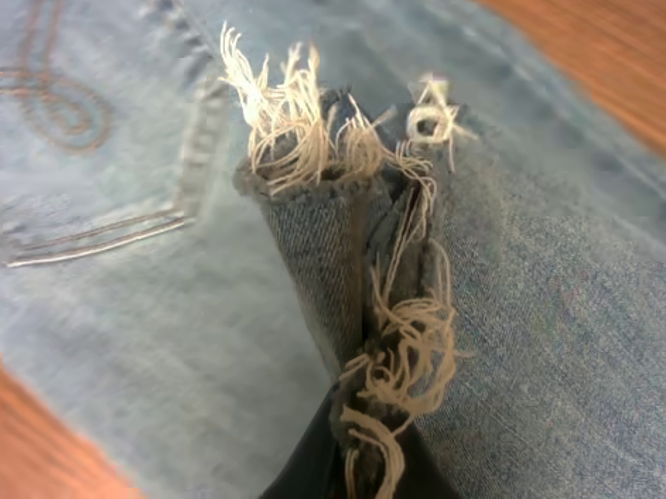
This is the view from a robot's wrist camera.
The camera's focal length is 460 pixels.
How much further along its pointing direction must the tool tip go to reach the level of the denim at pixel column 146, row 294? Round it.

9 centimetres along the approach axis.

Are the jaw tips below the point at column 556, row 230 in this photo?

Yes.

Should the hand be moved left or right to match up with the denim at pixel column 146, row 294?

I'm going with left.

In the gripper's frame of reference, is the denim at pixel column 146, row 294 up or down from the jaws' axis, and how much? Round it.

The gripper should go 3 centimetres down.

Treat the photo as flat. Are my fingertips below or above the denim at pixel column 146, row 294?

In the photo, the fingertips are below the denim at pixel column 146, row 294.

